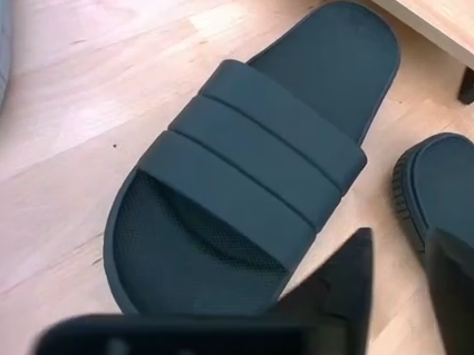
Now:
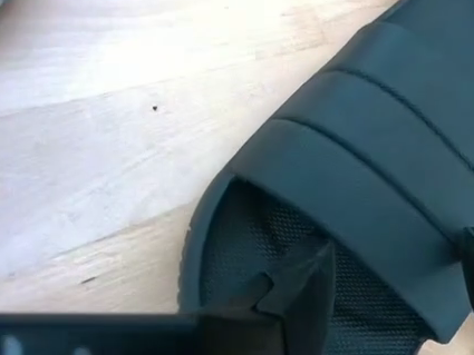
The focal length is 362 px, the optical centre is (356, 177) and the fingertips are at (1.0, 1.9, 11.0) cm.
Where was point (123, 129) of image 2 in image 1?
[95, 165]
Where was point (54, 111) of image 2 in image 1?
[48, 163]
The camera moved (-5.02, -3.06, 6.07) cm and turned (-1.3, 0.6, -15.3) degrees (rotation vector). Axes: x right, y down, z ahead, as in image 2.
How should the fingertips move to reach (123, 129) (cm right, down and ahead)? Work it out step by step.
Same point in image 1: (95, 165)
Lens distortion: small
With the camera's turn undone = (95, 165) rotated by (1.3, -0.6, 15.3) degrees = (102, 87)
Disparity in y = 87 − 129 = -42 px
Pixels from centre = 87 − 177 = -90 px
Depth = (focal length × move down − pixels from centre × move ahead) / disparity = (362 × (-3.06) − (-90) × 6.07) / (-42) = (-1107.72 − (-546.3)) / (-42) = -561.42 / (-42) = 13.4 cm
Right of the camera = (x − centre x) × depth / focal length = (123 − 356) × 13.4 / 362 = -8.6 cm
Down from the camera = (y − centre y) × depth / focal length = (129 − 177) × 13.4 / 362 = -1.8 cm
From the fingertips = (right, down, depth) − fingertips = (-8.6, -1.8, 13.4) − (1.0, 1.9, 11.0) = (-9.6, -3.7, 2.4) cm
Between the fingers? no
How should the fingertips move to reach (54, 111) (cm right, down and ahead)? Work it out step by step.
Same point in image 1: (48, 163)
Lens distortion: small
With the camera's turn undone = (48, 163) rotated by (1.3, -0.6, 15.3) degrees = (56, 72)
Disparity in y = 72 − 111 = -39 px
Pixels from centre = 72 − 177 = -105 px
Depth = (focal length × move down − pixels from centre × move ahead) / disparity = (362 × (-3.06) − (-105) × 6.07) / (-39) = (-1107.72 − (-637.35)) / (-39) = -470.37 / (-39) = 12.1 cm
Right of the camera ≈ -10.3 cm
Down from the camera ≈ -2.2 cm
From the fingertips = (right, down, depth) − fingertips = (-10.3, -2.2, 12.1) − (1.0, 1.9, 11.0) = (-11.3, -4.1, 1.1) cm
Between the fingers? no
